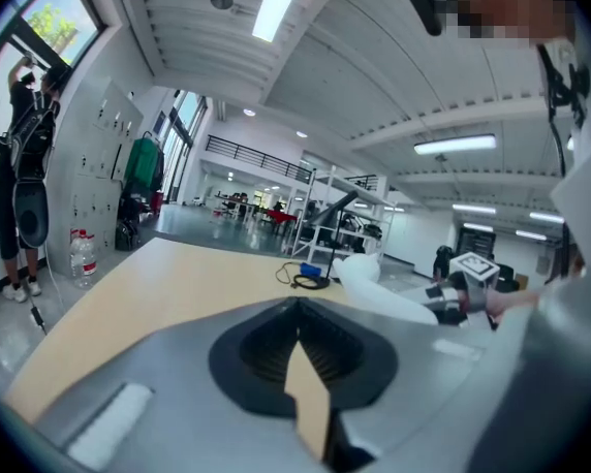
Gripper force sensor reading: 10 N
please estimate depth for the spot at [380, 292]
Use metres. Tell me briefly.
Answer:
I'd estimate 0.17m.
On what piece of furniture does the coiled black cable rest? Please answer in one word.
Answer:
Table
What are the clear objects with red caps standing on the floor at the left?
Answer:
Large plastic bottles
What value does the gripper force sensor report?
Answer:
10 N
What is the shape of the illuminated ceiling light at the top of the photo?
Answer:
The light is a long, narrow rectangle.
